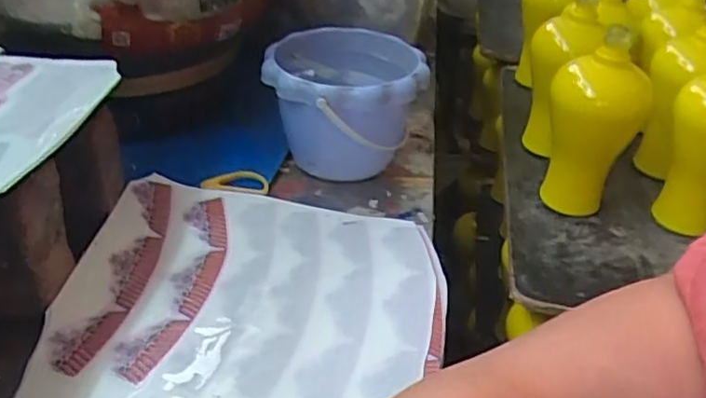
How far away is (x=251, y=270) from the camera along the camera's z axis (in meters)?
0.522

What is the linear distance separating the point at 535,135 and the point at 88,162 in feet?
1.968

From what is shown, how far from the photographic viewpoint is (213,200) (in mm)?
583

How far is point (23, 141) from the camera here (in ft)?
1.351

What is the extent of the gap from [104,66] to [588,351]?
393 mm

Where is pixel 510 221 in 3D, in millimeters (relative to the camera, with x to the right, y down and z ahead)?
(181, 26, 743)

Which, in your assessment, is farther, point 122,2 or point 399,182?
point 399,182

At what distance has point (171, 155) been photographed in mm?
639

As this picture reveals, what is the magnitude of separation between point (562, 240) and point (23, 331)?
53.7cm

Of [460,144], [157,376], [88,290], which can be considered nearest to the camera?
[157,376]

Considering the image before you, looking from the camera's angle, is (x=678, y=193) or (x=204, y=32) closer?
(x=204, y=32)

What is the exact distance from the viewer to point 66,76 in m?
0.483

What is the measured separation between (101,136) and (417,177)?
311 millimetres

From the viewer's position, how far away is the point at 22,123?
42.6 cm

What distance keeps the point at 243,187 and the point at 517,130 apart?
2.061 ft

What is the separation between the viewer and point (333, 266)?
53.2 cm

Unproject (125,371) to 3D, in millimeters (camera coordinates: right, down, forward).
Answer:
(-152, 115, 433)

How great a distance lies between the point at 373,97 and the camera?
0.560 metres

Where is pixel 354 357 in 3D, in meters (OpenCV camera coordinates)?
(0.001, 0.112, 0.458)

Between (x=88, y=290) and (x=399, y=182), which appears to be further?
(x=399, y=182)

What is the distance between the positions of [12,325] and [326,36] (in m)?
0.404

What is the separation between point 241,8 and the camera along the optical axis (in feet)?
1.936

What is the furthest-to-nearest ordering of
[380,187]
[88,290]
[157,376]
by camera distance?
[380,187] > [88,290] > [157,376]
